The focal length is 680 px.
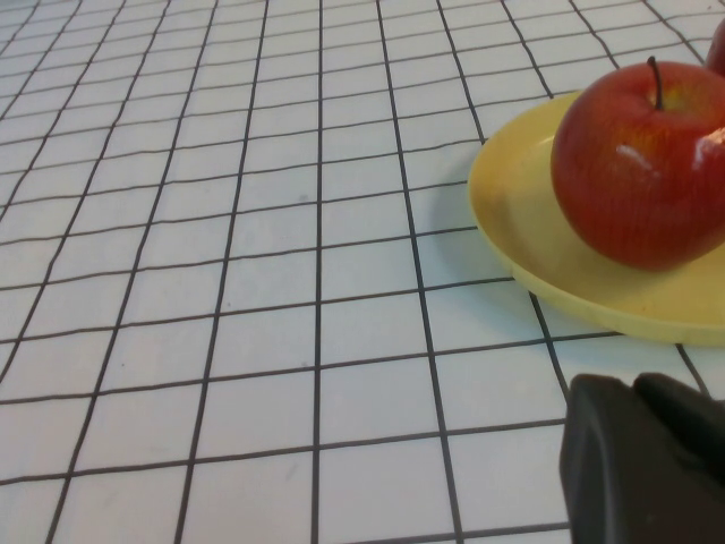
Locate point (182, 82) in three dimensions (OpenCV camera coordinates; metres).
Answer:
(-0.133, -0.151, 0.524)

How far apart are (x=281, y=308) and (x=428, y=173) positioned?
0.123 meters

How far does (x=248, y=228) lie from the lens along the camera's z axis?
1.235ft

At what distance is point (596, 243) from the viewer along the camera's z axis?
290 mm

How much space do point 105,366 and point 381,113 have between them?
0.235 metres

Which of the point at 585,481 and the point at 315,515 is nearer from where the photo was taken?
the point at 585,481

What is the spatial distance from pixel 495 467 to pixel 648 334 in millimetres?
80

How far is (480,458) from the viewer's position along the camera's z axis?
25.2 cm

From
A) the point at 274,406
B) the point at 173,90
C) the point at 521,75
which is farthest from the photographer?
the point at 173,90

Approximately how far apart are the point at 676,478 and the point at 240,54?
522mm

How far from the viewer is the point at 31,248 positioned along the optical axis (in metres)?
0.393

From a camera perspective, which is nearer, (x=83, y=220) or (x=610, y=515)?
(x=610, y=515)

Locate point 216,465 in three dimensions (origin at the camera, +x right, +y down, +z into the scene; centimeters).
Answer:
(-5.5, 7.2, 26.7)

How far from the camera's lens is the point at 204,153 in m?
0.442

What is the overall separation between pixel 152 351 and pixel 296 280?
0.248 ft

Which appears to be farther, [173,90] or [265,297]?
[173,90]

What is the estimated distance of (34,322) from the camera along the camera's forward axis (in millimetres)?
345

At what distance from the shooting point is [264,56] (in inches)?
21.09

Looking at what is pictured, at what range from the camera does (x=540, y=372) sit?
275mm

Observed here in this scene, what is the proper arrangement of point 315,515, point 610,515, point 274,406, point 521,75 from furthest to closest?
point 521,75, point 274,406, point 315,515, point 610,515

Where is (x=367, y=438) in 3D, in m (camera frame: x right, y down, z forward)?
(0.004, 0.061, 0.266)

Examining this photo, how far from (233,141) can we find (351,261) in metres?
0.154

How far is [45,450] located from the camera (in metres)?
0.285
